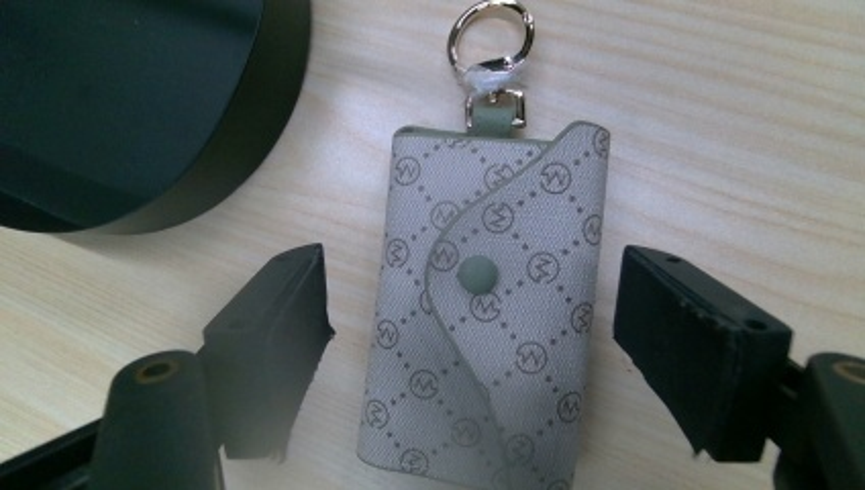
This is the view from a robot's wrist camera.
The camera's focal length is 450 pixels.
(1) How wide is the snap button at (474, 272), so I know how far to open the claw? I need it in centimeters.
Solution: 1.1 centimeters
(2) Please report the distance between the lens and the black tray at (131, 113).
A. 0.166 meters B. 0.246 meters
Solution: A.
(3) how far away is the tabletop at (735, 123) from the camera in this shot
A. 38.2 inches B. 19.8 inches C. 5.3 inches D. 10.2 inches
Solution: C.
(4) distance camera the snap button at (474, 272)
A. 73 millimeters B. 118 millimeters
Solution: B.
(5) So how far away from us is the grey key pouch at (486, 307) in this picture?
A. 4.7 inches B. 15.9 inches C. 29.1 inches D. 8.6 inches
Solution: A.
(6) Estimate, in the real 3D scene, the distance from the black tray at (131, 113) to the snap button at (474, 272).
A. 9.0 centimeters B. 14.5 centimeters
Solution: B.
